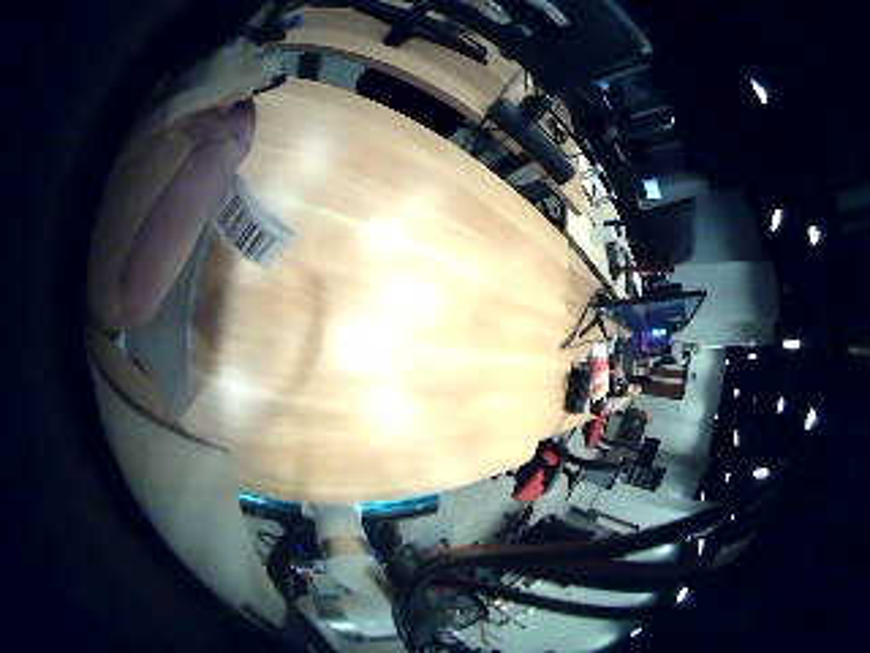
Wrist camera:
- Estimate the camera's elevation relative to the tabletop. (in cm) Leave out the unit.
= 31.0
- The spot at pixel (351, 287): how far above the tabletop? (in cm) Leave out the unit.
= 0.0
